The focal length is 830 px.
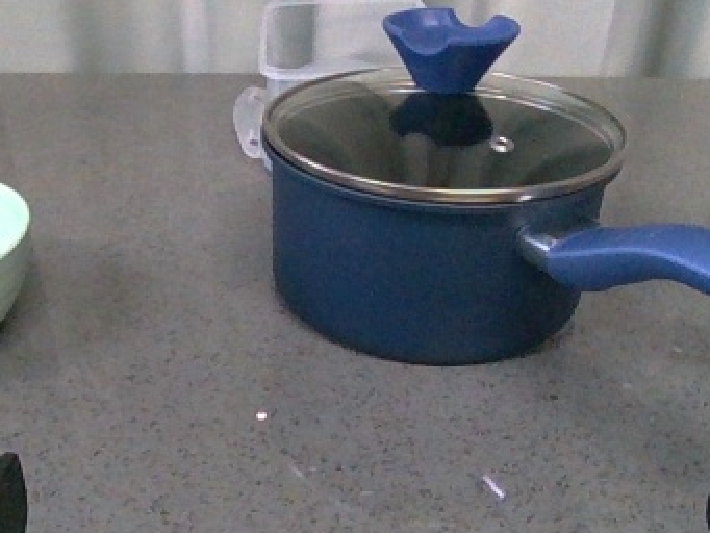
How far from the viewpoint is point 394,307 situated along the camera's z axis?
0.371m

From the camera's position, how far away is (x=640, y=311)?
17.19 inches

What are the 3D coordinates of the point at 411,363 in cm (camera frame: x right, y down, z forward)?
(2.5, 4.5, 38.7)

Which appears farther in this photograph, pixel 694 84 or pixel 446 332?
pixel 694 84

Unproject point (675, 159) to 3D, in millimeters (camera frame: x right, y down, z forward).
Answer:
(234, -78, 631)

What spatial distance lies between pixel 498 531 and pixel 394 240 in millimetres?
123

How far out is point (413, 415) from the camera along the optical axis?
356mm

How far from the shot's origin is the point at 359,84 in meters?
0.446

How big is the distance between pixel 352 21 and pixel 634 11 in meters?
0.262

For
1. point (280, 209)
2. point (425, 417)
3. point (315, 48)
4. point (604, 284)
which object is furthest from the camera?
point (315, 48)

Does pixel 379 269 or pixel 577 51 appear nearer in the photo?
pixel 379 269

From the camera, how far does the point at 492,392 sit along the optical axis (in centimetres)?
37.2

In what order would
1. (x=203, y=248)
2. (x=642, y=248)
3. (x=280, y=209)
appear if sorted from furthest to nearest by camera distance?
1. (x=203, y=248)
2. (x=280, y=209)
3. (x=642, y=248)

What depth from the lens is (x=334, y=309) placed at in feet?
1.274

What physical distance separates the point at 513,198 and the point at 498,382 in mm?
89

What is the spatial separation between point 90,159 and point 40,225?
107 mm

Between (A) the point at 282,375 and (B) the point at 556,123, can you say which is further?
(B) the point at 556,123

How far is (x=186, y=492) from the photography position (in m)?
0.308

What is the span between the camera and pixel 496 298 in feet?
1.203

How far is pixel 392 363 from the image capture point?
0.389 m

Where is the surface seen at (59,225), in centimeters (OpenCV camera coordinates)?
(-18.2, -2.5, 49.7)

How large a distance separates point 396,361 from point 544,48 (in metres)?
0.499

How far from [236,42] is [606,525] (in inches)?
23.25
